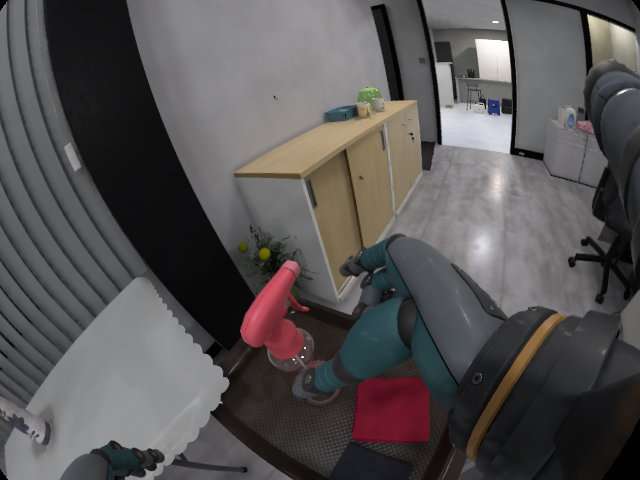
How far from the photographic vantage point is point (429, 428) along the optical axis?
0.237 m

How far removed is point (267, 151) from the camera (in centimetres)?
121.1

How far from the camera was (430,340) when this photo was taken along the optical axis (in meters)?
0.071

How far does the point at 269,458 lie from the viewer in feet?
0.804

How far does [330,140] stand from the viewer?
1102mm

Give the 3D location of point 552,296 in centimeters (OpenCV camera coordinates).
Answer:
(133.0, 32.3, 86.2)

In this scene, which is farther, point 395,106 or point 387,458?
point 395,106

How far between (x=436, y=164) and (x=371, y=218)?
5.202 ft

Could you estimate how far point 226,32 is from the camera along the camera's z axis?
0.782 m

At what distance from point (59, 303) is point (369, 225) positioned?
1598 mm

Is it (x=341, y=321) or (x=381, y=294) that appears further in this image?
(x=341, y=321)

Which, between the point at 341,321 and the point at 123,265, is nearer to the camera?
the point at 341,321

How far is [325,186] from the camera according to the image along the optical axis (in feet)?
3.349

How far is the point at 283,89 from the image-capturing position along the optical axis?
3.861ft

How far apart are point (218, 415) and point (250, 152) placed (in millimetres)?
1126

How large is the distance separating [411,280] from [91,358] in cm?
81.7

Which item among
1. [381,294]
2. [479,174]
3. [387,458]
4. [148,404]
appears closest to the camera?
[381,294]

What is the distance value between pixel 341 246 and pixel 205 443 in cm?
125.6

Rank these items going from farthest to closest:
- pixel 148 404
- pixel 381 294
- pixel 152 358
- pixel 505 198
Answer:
pixel 505 198 > pixel 152 358 > pixel 148 404 > pixel 381 294

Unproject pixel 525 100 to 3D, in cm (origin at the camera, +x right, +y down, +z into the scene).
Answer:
(248.9, -168.9, 173.7)

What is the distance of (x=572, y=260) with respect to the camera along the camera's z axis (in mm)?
902

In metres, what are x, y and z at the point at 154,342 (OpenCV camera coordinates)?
(-0.379, 0.235, 0.416)

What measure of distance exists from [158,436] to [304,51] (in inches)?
72.97
